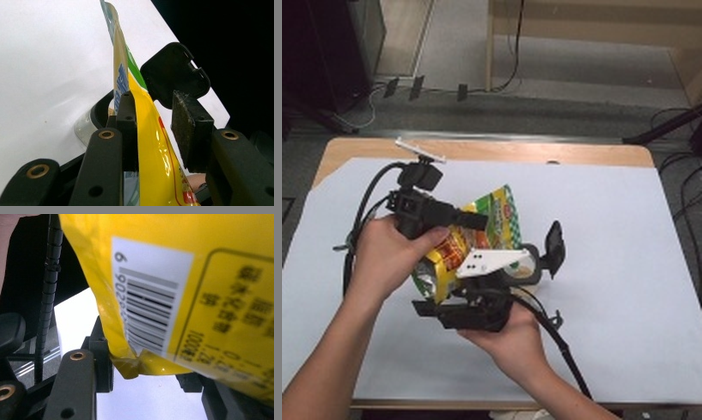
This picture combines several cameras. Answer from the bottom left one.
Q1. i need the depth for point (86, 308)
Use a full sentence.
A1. Point (86, 308) sits 34.1cm from the camera.

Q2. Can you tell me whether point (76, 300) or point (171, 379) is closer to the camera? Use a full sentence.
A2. When point (76, 300) and point (171, 379) are compared by distance to the camera, the closer is point (171, 379).

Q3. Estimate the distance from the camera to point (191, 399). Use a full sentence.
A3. The distance between the camera and point (191, 399) comes out to 18.8cm.

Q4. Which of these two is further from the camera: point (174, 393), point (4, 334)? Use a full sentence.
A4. As for point (174, 393) and point (4, 334), the farther away is point (4, 334).

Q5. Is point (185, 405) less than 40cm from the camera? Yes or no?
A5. Yes

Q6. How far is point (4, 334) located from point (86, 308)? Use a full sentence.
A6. The 3D distance between point (4, 334) and point (86, 308) comes to 13.7cm.

